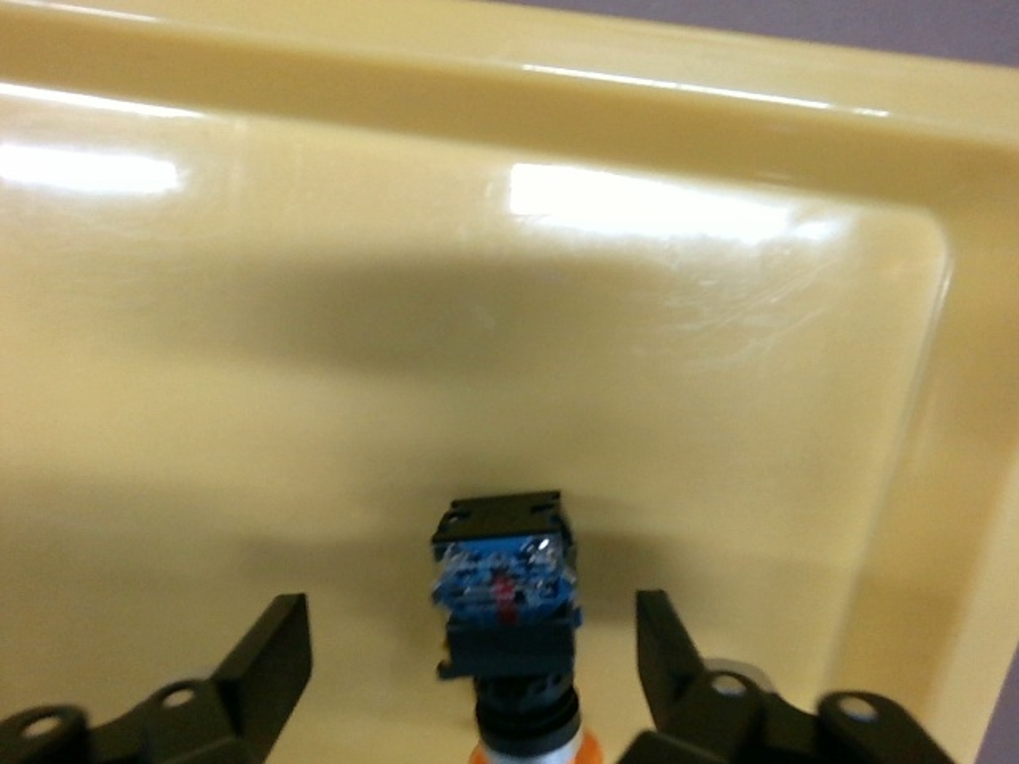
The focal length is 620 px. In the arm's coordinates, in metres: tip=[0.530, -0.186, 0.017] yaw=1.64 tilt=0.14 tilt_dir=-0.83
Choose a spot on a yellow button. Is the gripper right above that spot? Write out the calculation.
Yellow button: pixel (507, 605)
Going straight down, the gripper lands at: (472, 608)
Gap right in the picture ~ 0.009 m
Gap up in the picture ~ 0.006 m
Picture right, in the arm's axes = (cos(yaw), sin(yaw)) = (cos(1.64), sin(1.64)) = (-0.069, 0.998)
Picture up, in the arm's axes = (-sin(yaw), cos(yaw)) = (-0.998, -0.069)
Move = gap right * picture right + gap up * picture up = 0.009 * (-0.069, 0.998) + 0.006 * (-0.998, -0.069) = (-0.007, 0.009) m
New position = tip + move = (0.530, -0.186) + (-0.007, 0.009) = (0.523, -0.177) m
Distance to move = sqrt((-0.007)**2 + 0.009**2) = 0.011 m
Lined up (within 0.02 m)? 0.011 < 0.02, so yes
